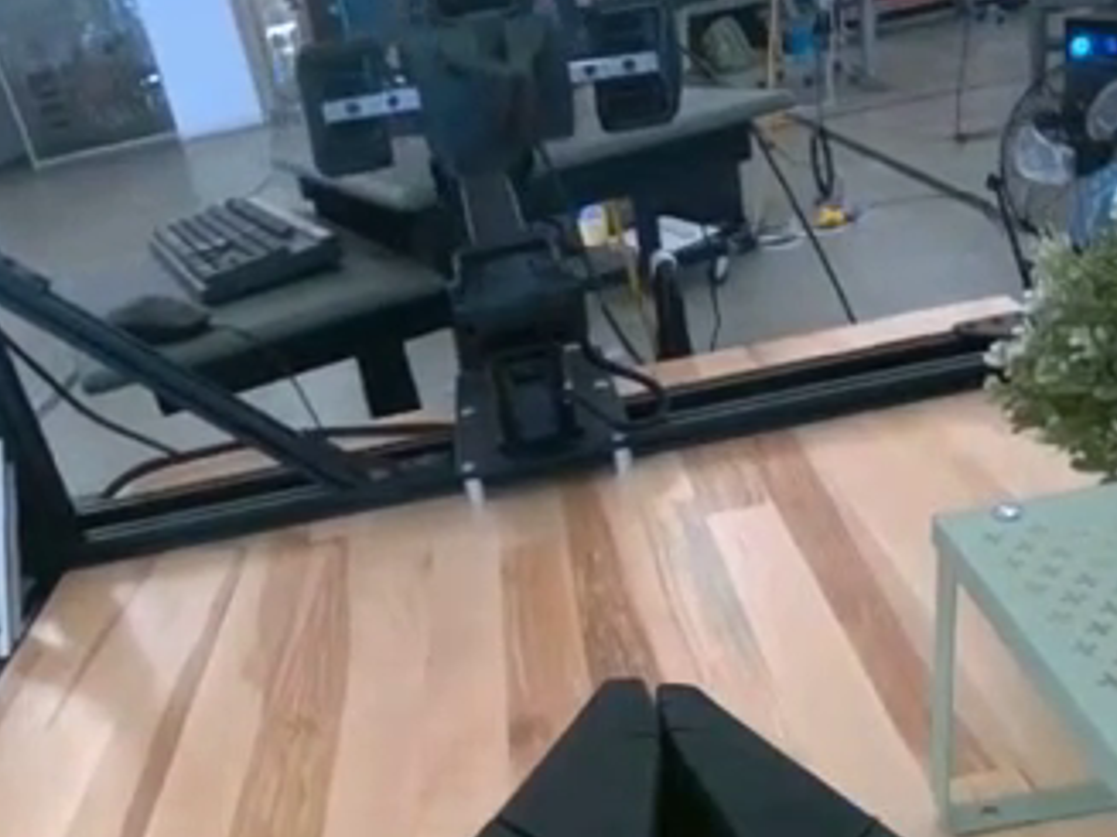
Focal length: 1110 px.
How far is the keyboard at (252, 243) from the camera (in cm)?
114.7
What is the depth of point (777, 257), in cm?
363.4
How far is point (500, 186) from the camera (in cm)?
69.3
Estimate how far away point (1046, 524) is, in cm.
35.9
